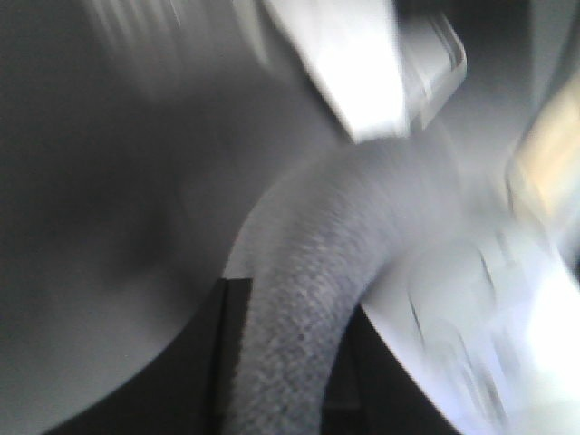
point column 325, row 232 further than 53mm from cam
yep
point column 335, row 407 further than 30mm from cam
yep
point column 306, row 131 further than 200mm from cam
yep
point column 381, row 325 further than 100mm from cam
yep
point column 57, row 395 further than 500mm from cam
nope
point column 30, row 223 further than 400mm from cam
nope
